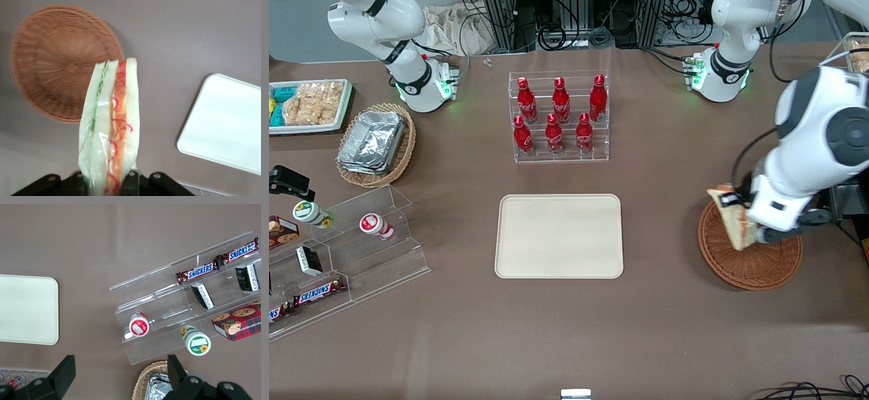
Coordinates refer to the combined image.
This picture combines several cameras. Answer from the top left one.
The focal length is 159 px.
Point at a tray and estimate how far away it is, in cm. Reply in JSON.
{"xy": [224, 122], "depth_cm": 48.0}
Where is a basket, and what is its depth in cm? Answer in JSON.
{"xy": [61, 61], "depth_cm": 43.1}
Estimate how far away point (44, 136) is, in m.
0.515
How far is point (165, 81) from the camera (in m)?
0.452
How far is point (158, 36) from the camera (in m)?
0.418
